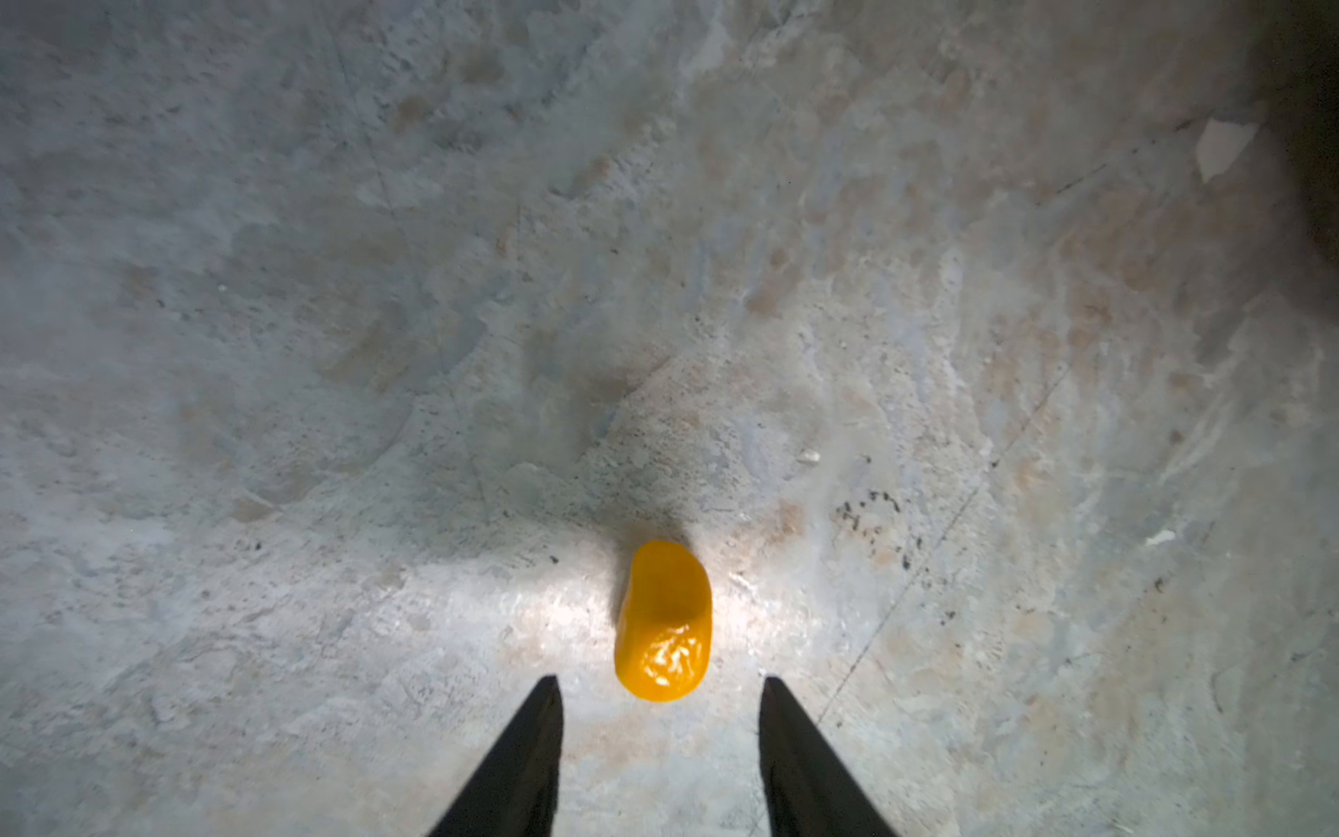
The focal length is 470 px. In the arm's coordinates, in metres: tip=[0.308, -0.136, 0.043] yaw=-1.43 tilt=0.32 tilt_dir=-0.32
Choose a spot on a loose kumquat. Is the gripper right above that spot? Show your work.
Loose kumquat: at (663, 623)
Spot straight below the gripper: (644, 646)
Gap right in the picture: about 0.004 m
Gap up in the picture: about 0.005 m
Picture right, in the arm's axes = (cos(yaw), sin(yaw)) = (cos(-1.43), sin(-1.43)) = (0.140, -0.990)
Picture up, in the arm's axes = (-sin(yaw), cos(yaw)) = (0.990, 0.140)
Move = gap right * picture right + gap up * picture up = 0.004 * (0.140, -0.990) + 0.005 * (0.990, 0.140) = (0.006, -0.003) m
Target = tip + move = (0.308, -0.136) + (0.006, -0.003) = (0.314, -0.139) m
Distance to move = sqrt(0.006^2 + (-0.003)^2) = 0.007 m
Lined up (within 0.02 m)? 0.007 < 0.02, so yes
